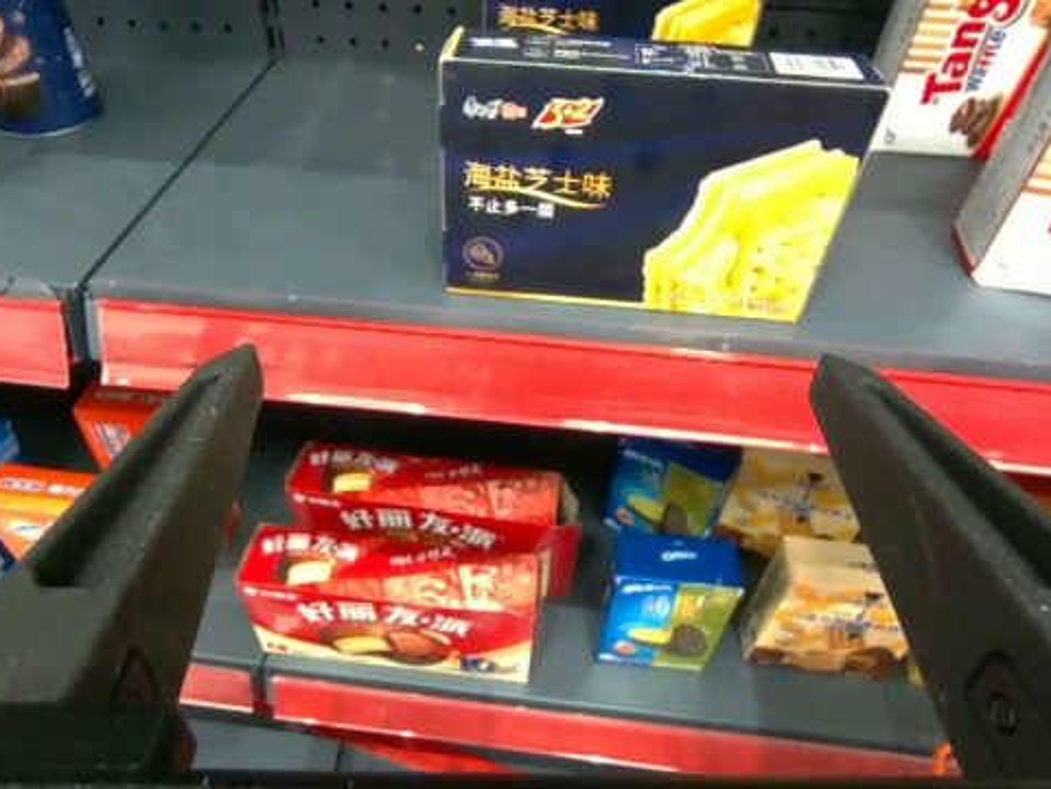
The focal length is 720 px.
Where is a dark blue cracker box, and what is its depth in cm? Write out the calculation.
Position in the image: (653, 161)
Edge pixels: (442, 160), (851, 189)
Size in pixels = √((851 - 442)² + (189 - 160)²) = 410 px
Actual size ≈ 13.9 cm
Distance = focal length × actual size / size in pixels = 720 × 13.9 / 410 = 24.4 cm
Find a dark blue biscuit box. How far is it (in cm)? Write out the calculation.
Position in the image: (677, 577)
Edge pixels: (610, 595), (735, 608)
Size in pixels = √((735 - 610)² + (608 - 595)²) = 126 px
Actual size ≈ 8.2 cm
Distance = focal length × actual size / size in pixels = 720 × 8.2 / 126 = 46.9 cm
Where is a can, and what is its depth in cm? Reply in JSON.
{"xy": [9, 33], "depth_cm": 34.9}
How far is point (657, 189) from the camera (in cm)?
24.7
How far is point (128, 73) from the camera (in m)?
0.441
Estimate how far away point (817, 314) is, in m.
0.284
